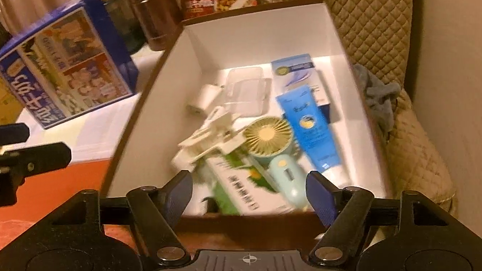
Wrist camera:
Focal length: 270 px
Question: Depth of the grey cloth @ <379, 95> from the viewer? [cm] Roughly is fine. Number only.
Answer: 67

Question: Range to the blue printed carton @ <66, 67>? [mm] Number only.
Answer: 436

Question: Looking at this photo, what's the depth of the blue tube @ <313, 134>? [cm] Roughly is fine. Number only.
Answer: 31

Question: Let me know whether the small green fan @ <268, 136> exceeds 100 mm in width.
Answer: Nope.

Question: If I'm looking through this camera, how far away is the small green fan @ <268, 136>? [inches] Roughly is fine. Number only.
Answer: 13

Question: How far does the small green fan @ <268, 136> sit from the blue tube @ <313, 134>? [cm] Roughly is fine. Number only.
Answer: 5

